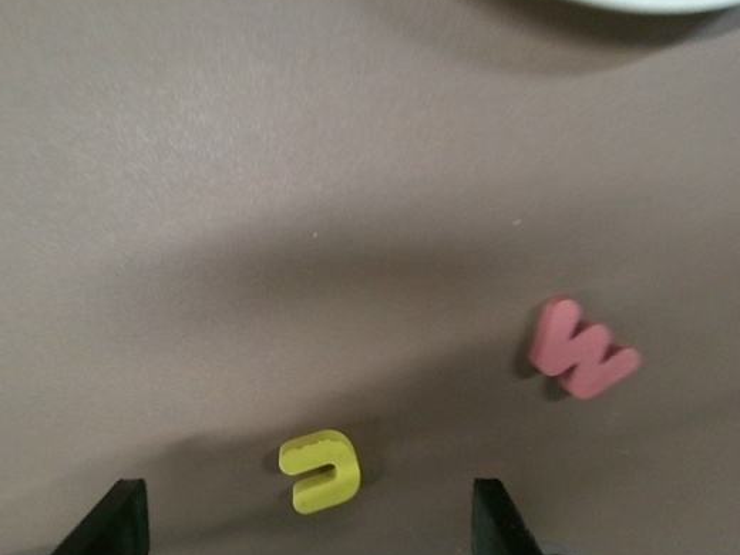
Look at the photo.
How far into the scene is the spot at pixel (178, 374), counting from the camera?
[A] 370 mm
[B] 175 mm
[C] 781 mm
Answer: B
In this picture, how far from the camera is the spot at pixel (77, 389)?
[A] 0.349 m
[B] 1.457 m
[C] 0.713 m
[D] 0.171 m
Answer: D
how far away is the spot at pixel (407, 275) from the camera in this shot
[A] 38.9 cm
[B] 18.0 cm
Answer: B
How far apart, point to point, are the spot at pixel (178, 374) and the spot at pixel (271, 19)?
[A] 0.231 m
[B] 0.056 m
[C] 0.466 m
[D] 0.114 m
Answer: D
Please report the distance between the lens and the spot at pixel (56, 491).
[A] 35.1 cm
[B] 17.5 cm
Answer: B
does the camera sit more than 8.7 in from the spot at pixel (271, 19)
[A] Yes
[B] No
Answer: B
